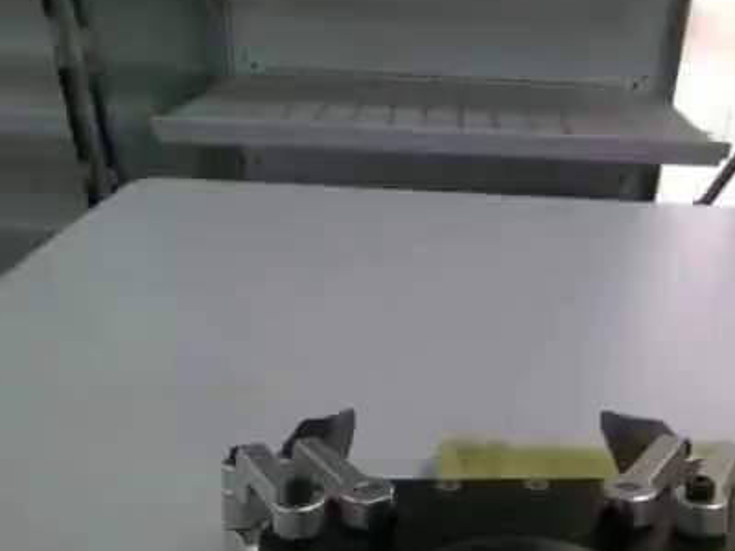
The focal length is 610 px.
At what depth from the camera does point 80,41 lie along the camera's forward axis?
0.842m

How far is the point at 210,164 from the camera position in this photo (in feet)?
3.962

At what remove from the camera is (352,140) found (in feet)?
3.135

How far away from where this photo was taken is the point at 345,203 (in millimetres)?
508

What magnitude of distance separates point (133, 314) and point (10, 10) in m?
1.210

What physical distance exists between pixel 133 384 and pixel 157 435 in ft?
0.140

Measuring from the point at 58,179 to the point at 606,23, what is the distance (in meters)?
1.185

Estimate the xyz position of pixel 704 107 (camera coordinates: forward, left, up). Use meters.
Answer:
(1.247, -0.739, 0.369)

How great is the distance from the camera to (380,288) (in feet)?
1.260

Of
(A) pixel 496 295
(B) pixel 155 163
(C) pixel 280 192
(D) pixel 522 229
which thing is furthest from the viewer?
(B) pixel 155 163

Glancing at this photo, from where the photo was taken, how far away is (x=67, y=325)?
1.168ft

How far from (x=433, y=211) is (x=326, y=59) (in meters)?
0.854

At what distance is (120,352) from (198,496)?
116 millimetres

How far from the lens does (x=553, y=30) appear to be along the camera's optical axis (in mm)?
1166

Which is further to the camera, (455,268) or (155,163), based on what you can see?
(155,163)

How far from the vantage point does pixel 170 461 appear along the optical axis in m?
0.261

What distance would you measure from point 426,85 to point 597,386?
0.995 meters

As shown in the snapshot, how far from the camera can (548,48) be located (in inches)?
46.60

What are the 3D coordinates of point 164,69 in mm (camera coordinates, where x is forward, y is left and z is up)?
(1045, 328, 340)

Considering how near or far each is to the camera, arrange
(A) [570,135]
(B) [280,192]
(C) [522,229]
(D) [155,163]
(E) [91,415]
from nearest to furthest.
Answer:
(E) [91,415] → (C) [522,229] → (B) [280,192] → (A) [570,135] → (D) [155,163]

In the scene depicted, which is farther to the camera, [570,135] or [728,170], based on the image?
[728,170]

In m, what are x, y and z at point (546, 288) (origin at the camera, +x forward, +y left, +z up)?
(0.380, -0.115, -0.008)

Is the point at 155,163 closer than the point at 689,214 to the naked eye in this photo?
No
